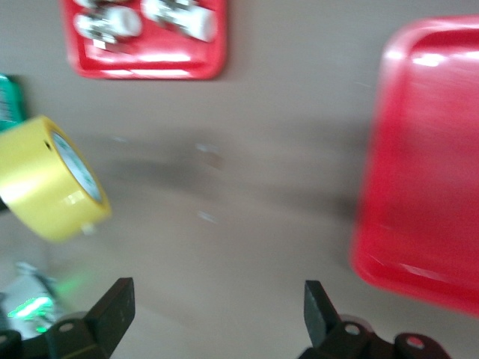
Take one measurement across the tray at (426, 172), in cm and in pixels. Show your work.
Real size ≈ 33.0 cm
Opposite edges: (415, 22), (415, 298)
Apparent size = 298 − 22 = 276 px
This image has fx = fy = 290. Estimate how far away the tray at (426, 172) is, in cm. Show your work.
Depth = focal length × real size ÷ apparent size = 290 × 33.0 ÷ 276 = 34.7 cm
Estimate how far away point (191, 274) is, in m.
0.602
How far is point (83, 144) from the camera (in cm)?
64.3
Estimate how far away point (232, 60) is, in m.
0.432
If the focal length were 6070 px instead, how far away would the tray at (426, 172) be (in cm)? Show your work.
Depth = focal length × real size ÷ apparent size = 6070 × 33.0 ÷ 276 = 725.8 cm
